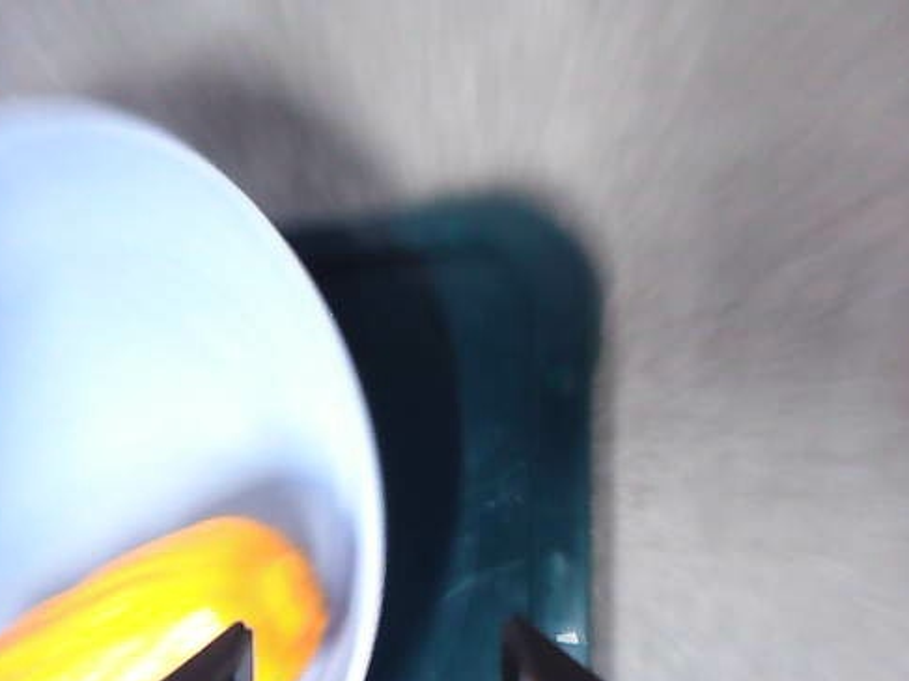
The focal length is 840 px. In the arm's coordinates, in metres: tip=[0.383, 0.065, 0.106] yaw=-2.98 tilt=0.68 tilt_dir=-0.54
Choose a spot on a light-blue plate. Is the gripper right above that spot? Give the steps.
Light-blue plate: at (27, 336)
Spot straight below the gripper: (549, 594)
Error right in the image: about -0.156 m
Error up in the image: about 0.066 m
Image right, in the arm's axes = (cos(yaw), sin(yaw)) = (cos(-2.98), sin(-2.98)) = (-0.987, -0.161)
Image up, in the arm's axes = (-sin(yaw), cos(yaw)) = (0.161, -0.987)
Move = error right * image right + error up * image up = -0.156 * (-0.987, -0.161) + 0.066 * (0.161, -0.987) = (0.165, -0.040) m
Target = tip + move = (0.383, 0.065) + (0.165, -0.040) = (0.548, 0.025) m
Length of the move = sqrt(0.165^2 + (-0.040)^2) = 0.170 m
Lined up (within 0.02 m)? 0.170 >= 0.02, so no
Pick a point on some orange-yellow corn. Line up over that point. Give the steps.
Orange-yellow corn: at (109, 650)
Spot straight below the gripper: (549, 594)
Error right in the image: about -0.084 m
Error up in the image: about -0.014 m
Image right, in the arm's axes = (cos(yaw), sin(yaw)) = (cos(-2.98), sin(-2.98)) = (-0.987, -0.161)
Image up, in the arm's axes = (-sin(yaw), cos(yaw)) = (0.161, -0.987)
Move = error right * image right + error up * image up = -0.084 * (-0.987, -0.161) + (-0.014) * (0.161, -0.987) = (0.081, 0.027) m
Target = tip + move = (0.383, 0.065) + (0.081, 0.027) = (0.464, 0.092) m
Length of the move = sqrt(0.081^2 + 0.027^2) = 0.085 m
Lined up already (within 0.02 m)? 0.085 >= 0.02, so no
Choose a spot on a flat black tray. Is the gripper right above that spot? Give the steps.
Flat black tray: at (491, 525)
Spot straight below the gripper: (549, 594)
Error right in the image: about -0.014 m
Error up in the image: about 0.015 m
Image right, in the arm's axes = (cos(yaw), sin(yaw)) = (cos(-2.98), sin(-2.98)) = (-0.987, -0.161)
Image up, in the arm's axes = (-sin(yaw), cos(yaw)) = (0.161, -0.987)
Move = error right * image right + error up * image up = -0.014 * (-0.987, -0.161) + 0.015 * (0.161, -0.987) = (0.016, -0.013) m
Target = tip + move = (0.383, 0.065) + (0.016, -0.013) = (0.399, 0.052) m
Length of the move = sqrt(0.016^2 + (-0.013)^2) = 0.021 m
Lined up (within 0.02 m)? 0.021 >= 0.02, so no
